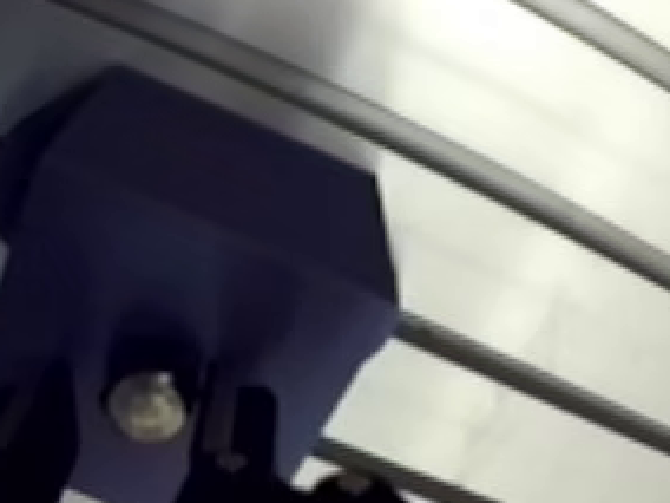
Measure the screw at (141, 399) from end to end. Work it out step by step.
Physical size ≈ 1.5 cm
Edges: (129, 374), (162, 440)
Size in the image = √((162 - 129)² + (440 - 374)²) = 74 px
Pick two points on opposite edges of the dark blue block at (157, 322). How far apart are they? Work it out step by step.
Physical size ≈ 9.6 cm
Edges: (85, 492), (244, 121)
Size in the image = √((244 - 85)² + (492 - 121)²) = 404 px
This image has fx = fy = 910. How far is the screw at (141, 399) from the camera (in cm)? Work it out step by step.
Distance from the camera = focal length × physical size / size in the image = 910 × 1.5 / 74 = 18.4 cm
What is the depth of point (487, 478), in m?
0.285
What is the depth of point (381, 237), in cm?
20.0
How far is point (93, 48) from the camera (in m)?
0.221
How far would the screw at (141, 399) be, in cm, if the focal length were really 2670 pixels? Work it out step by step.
Distance from the camera = focal length × physical size / size in the image = 2670 × 1.5 / 74 = 54.1 cm
